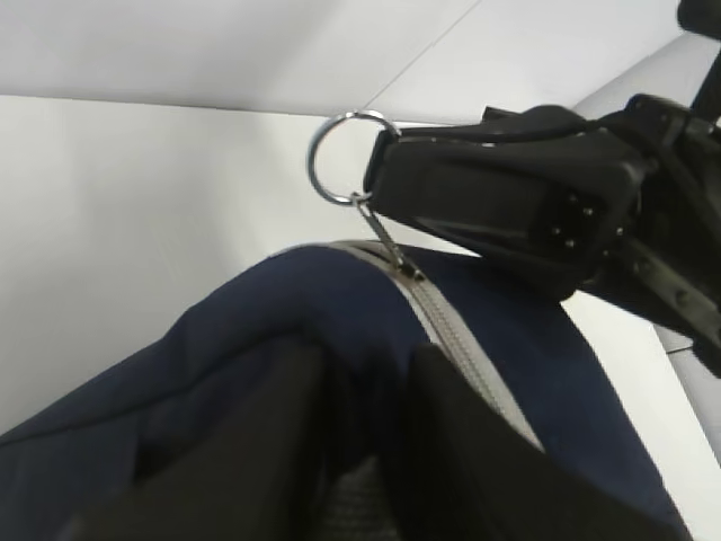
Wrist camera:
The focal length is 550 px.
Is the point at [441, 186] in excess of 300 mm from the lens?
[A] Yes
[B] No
B
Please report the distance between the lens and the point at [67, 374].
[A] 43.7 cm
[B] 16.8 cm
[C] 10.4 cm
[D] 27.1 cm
D
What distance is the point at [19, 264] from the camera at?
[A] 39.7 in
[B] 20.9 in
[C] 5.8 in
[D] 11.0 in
D
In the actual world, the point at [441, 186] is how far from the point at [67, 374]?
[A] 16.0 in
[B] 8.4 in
B
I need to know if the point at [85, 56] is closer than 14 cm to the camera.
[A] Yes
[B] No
B
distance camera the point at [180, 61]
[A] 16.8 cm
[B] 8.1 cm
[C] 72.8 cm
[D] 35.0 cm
D
